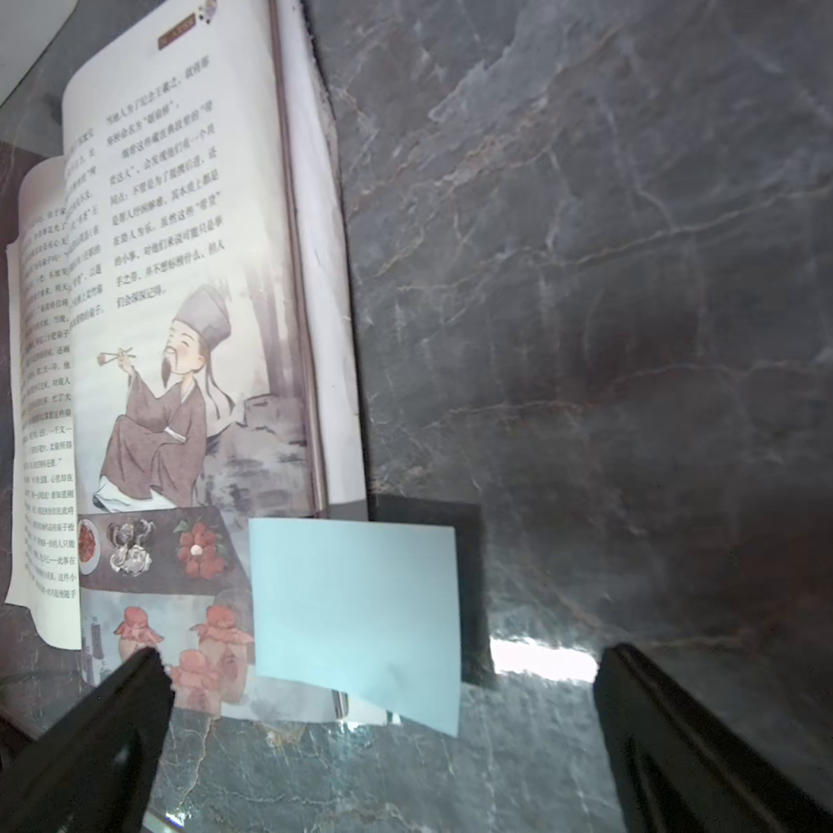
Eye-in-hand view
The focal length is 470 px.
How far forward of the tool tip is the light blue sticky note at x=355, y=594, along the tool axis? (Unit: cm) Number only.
5.0
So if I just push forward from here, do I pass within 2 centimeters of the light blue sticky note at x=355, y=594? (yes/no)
No.
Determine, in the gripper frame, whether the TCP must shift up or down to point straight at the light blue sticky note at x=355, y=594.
down
